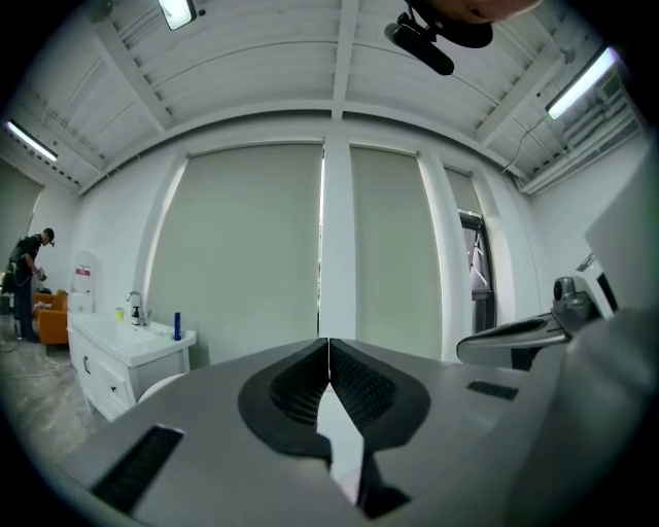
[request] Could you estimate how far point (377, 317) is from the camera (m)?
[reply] Approx. 1.04 meters.
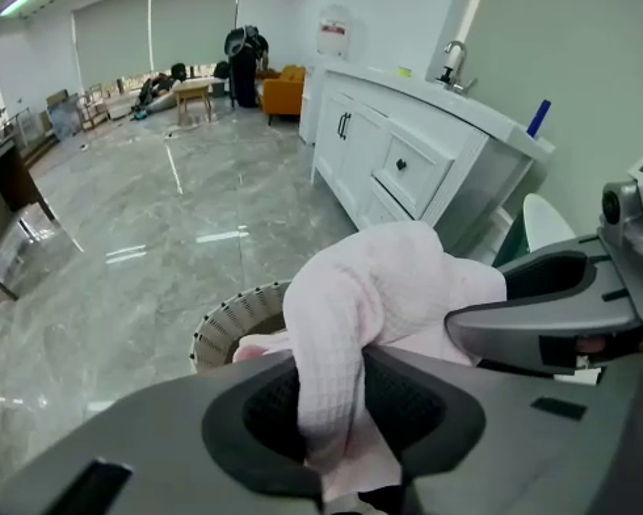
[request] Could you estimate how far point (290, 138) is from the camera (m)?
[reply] Approx. 1.91 meters.
